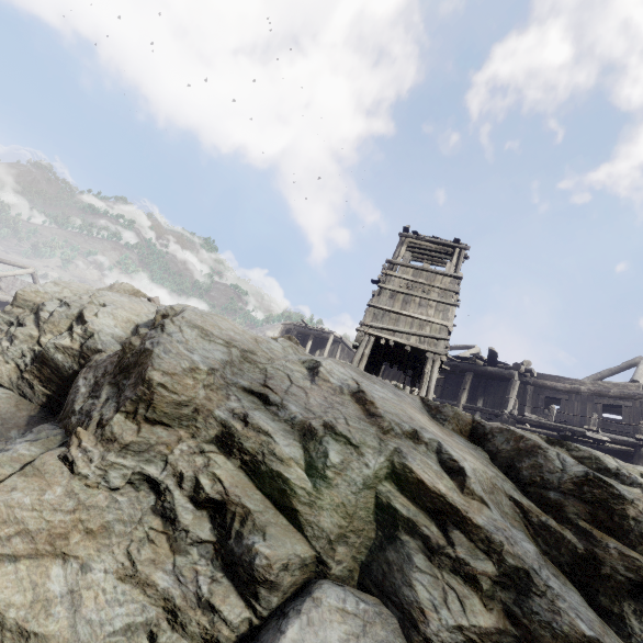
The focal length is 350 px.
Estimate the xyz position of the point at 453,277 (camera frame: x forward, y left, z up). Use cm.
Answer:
(1583, -585, 192)

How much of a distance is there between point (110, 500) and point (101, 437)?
0.91 m

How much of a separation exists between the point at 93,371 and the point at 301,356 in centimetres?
442

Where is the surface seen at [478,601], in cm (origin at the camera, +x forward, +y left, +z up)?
(482, -217, -388)

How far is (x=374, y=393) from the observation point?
7.29m

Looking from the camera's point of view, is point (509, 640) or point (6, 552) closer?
point (6, 552)

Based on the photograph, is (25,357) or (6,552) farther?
(25,357)

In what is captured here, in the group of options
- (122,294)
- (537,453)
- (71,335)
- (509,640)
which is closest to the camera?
(509,640)

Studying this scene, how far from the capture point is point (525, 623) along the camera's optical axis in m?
4.89

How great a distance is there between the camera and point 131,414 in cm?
531

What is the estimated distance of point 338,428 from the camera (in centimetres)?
580

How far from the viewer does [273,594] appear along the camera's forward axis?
439cm

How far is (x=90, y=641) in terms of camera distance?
372 centimetres

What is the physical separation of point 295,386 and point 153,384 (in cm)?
259

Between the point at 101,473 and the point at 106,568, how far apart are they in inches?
46.3

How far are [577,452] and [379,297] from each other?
32.4 feet

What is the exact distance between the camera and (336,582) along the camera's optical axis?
191 inches

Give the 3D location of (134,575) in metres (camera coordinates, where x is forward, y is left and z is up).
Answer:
(4.25, 2.35, -3.20)

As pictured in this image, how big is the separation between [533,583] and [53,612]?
627cm

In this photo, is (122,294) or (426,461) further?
(122,294)

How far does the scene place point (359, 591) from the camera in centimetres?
481

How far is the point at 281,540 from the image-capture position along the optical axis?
15.6 feet

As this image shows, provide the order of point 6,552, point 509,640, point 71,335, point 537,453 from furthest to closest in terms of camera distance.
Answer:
point 71,335 → point 537,453 → point 509,640 → point 6,552
